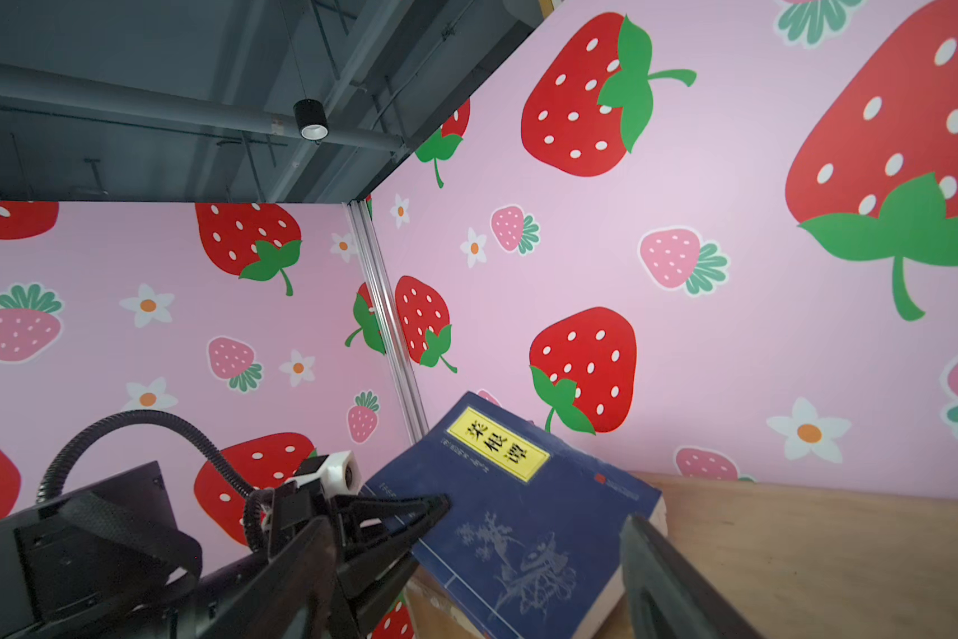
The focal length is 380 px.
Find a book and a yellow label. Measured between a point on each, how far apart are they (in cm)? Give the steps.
Book: at (519, 553), depth ≈ 23.0 cm
Yellow label: at (474, 429), depth ≈ 32.0 cm
Difference across the image ≈ 5.5 cm
Depth difference = 32.0 - 23.0 = 9.0 cm
Straight-line distance = sqrt(difference across the image^2 + depth difference^2) = sqrt(5.5^2 + 9.0^2) = 10.5 cm
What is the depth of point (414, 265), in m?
0.77
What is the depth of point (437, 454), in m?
0.31
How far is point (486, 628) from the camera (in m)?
0.20
